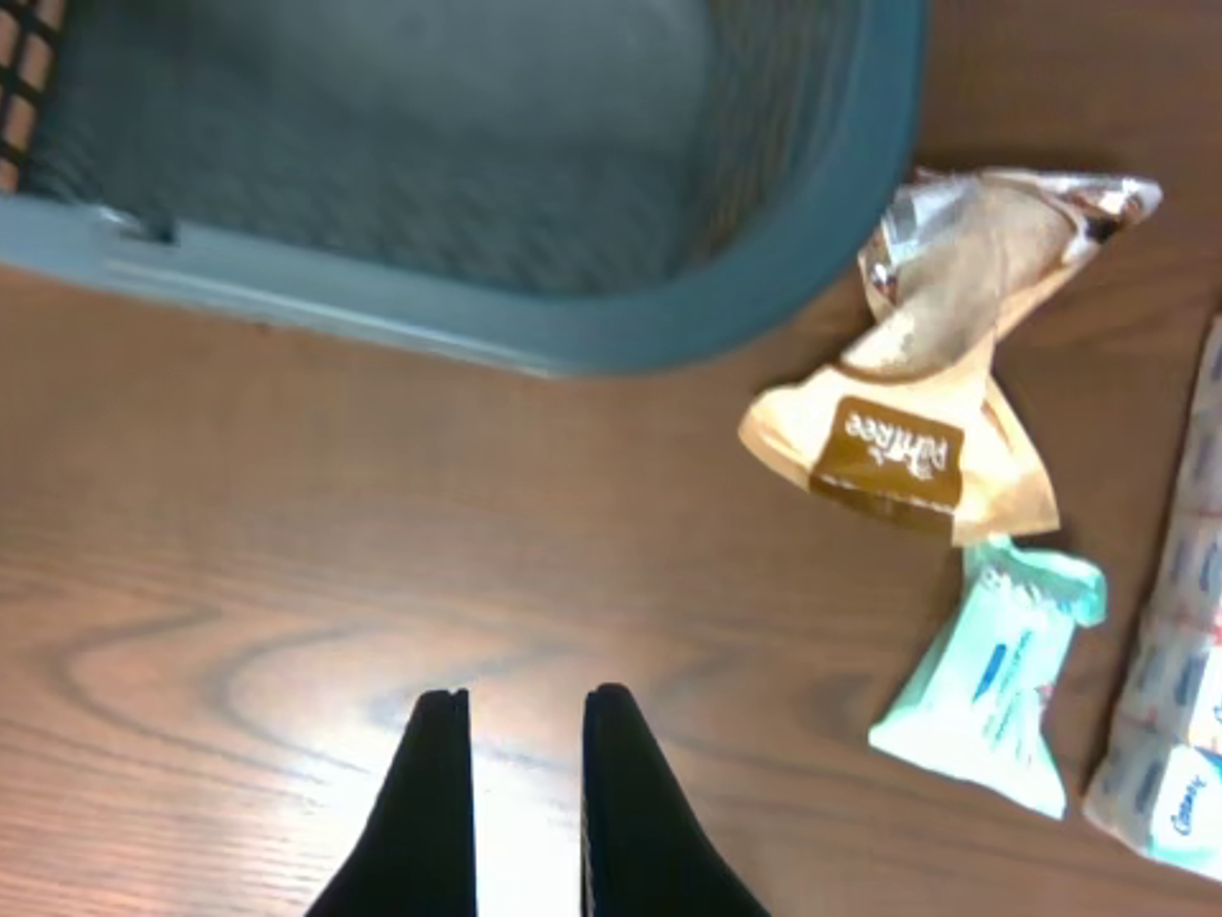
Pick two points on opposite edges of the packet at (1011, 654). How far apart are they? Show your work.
True size: about 11.6 cm
Edges: (964, 778), (1050, 555)
Size in pixels = sqrt((1050 - 964)^2 + (778 - 555)^2) = 239 px
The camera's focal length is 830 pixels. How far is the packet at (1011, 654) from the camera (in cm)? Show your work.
Depth = focal length * true size / size in pixels = 830 * 11.6 / 239 = 40.3 cm
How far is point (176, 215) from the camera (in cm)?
45.2
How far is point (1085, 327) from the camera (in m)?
0.438
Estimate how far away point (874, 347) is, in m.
0.405
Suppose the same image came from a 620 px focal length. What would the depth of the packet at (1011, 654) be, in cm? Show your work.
Depth = focal length * true size / size in pixels = 620 * 11.6 / 239 = 30.1 cm
